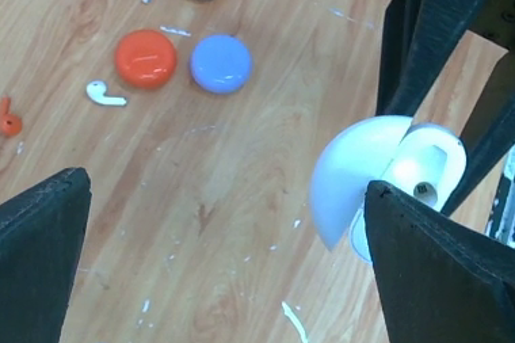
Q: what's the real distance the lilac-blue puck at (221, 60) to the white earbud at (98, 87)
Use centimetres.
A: ~10.0 centimetres
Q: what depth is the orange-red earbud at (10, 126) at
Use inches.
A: The depth is 15.8 inches.
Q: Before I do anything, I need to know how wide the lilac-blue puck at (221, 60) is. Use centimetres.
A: Something like 5.0 centimetres.
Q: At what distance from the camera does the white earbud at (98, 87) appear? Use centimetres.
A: Looks like 41.7 centimetres.
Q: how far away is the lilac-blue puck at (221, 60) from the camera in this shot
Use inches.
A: It's 16.7 inches away.
